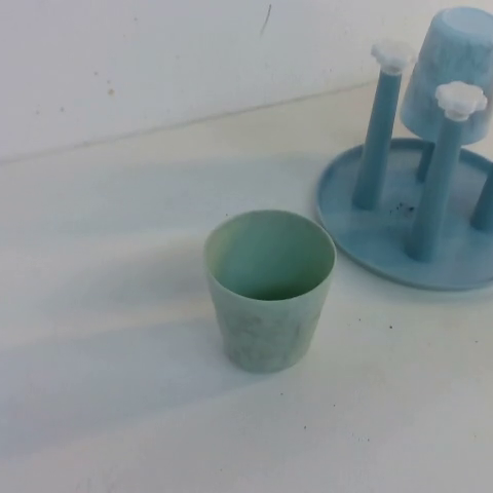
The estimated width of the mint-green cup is 68 mm.
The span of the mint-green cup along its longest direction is 105 mm.
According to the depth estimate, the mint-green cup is 415 mm from the camera.
